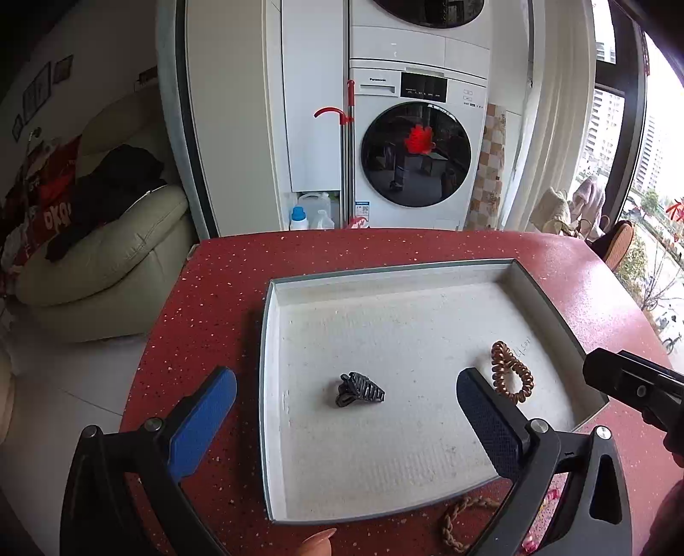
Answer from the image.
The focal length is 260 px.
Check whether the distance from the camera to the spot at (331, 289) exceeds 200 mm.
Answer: yes
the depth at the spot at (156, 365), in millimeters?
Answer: 217 mm from the camera.
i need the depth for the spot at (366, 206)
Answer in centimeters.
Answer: Estimated at 117.2 cm.
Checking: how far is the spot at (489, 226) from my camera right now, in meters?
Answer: 1.252 m.
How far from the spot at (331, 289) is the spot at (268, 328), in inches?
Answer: Approximately 3.1 in.
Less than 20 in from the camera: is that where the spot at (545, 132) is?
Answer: no
